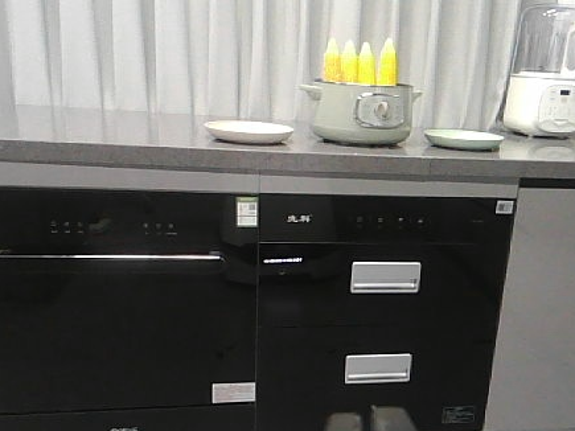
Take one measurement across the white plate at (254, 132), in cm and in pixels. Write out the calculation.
Actual size ~ 17.5 cm
Edge pixels: (210, 132), (291, 132)
Apparent size = 291 - 210 = 81 px
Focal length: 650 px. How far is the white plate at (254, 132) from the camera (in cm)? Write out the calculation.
Depth = focal length * actual size / apparent size = 650 * 17.5 / 81 = 140.4 cm
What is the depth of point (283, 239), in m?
1.426
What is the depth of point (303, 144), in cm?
147.8
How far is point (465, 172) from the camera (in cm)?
144.3
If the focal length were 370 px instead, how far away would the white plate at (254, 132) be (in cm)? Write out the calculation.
Depth = focal length * actual size / apparent size = 370 * 17.5 / 81 = 79.9 cm
